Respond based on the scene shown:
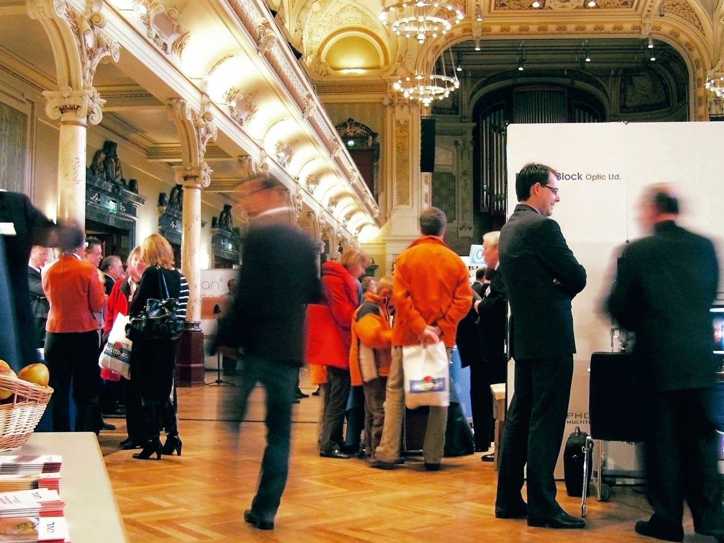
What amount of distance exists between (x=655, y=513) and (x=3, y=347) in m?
2.59

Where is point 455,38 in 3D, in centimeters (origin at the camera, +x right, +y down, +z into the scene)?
(242, -603, 2150)

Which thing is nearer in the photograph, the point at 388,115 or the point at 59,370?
the point at 59,370

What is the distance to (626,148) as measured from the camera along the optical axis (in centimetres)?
463

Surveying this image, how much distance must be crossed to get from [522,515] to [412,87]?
18.3 metres

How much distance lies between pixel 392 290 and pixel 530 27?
1741cm

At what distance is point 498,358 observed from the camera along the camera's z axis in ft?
17.8

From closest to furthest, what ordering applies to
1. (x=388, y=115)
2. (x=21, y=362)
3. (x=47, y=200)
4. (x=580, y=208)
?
(x=21, y=362)
(x=580, y=208)
(x=47, y=200)
(x=388, y=115)

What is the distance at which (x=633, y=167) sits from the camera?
15.2 ft

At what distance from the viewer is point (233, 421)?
126 inches

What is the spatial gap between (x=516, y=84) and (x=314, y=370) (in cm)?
2170

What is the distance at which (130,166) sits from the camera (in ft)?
42.5

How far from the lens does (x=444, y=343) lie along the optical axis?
4811 millimetres

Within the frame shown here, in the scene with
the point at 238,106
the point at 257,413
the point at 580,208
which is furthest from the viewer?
the point at 238,106

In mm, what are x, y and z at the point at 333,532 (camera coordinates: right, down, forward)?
(-113, 1022, 3249)

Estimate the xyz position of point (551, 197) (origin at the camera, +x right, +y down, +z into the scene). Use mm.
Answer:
(828, -325, 3639)

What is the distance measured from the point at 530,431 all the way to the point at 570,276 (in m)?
0.66

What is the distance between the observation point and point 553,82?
2577cm

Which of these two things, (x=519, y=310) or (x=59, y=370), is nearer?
(x=519, y=310)

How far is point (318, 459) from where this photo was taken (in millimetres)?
5181

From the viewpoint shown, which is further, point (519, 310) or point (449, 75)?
point (449, 75)

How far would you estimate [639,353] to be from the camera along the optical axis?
11.1ft

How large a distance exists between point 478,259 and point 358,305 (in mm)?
4631
